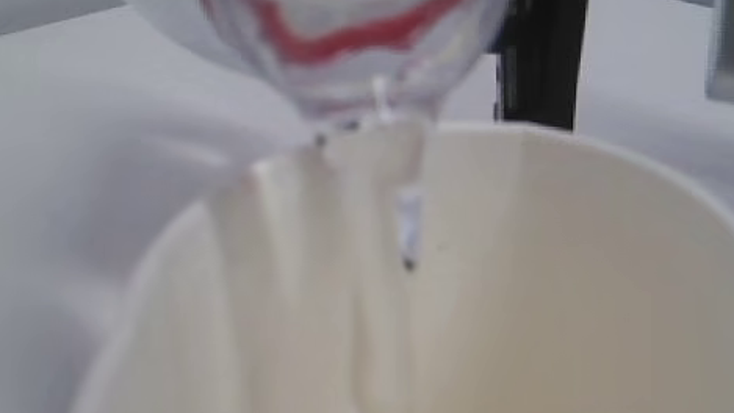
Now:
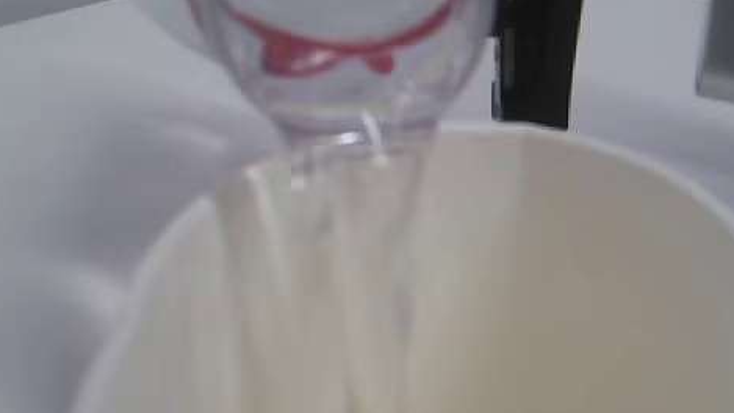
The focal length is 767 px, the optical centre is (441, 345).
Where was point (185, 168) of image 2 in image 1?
[184, 176]
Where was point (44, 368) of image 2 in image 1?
[41, 377]
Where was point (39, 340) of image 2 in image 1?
[36, 349]
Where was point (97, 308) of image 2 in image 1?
[95, 317]
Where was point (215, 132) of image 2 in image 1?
[214, 140]
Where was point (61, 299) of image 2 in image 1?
[59, 308]
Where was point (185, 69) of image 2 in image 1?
[185, 78]
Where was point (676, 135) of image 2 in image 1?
[676, 142]
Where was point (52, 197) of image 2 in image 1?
[51, 206]
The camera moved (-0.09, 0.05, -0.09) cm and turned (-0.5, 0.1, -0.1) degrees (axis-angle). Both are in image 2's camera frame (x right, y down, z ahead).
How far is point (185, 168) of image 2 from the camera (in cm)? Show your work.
In image 1: (184, 176)
Lens distortion: small
Without the rotation = (184, 176) rotated by (0.5, -0.1, 0.1) degrees = (182, 168)
Shift in x = 182 - 185 = -3 px, too small to triangulate
Estimated depth ≈ 28.1 cm
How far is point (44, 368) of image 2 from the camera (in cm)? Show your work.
In image 1: (41, 377)
Lens distortion: small
Without the rotation = (41, 377) rotated by (0.5, -0.1, 0.1) degrees = (39, 370)
Shift in x = 39 - 44 = -5 px, too small to triangulate
Estimated depth ≈ 19.5 cm
